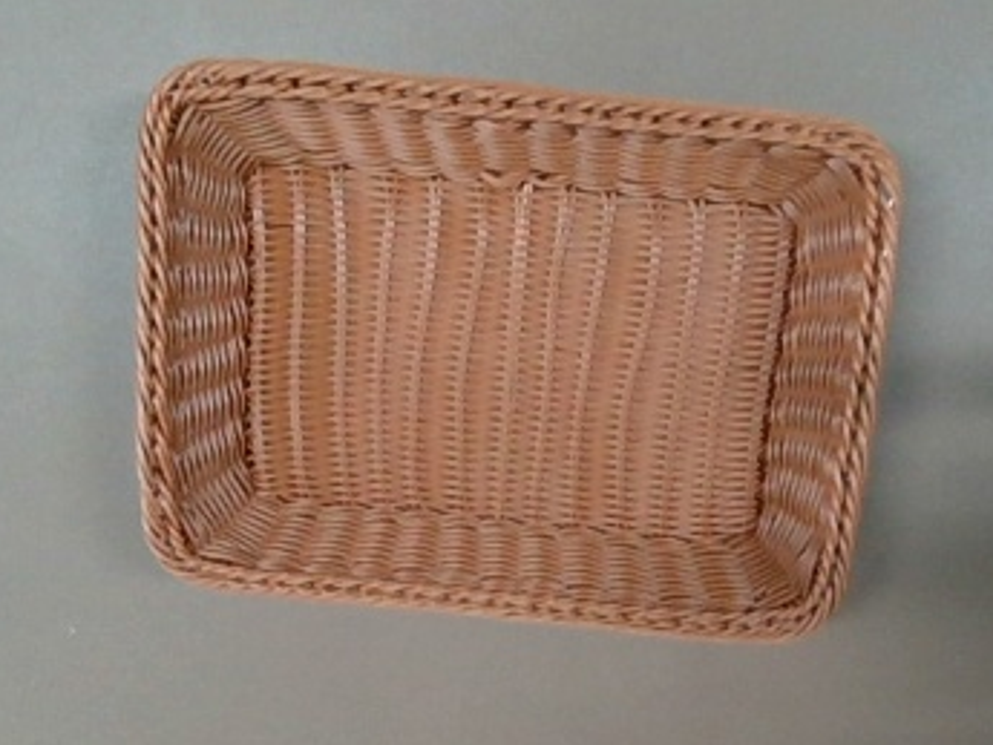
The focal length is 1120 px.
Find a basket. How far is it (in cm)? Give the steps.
Location: (513, 352)
Endpoints: (141, 313), (874, 388)
Size in pixels = √((874 - 141)² + (388 - 313)²) = 737 px
Physical size ≈ 34.2 cm
Distance = focal length · physical size / size in pixels = 1120 · 34.2 / 737 = 52.0 cm
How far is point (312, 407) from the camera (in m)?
0.583
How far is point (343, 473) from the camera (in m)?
0.592
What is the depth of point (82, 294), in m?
0.575
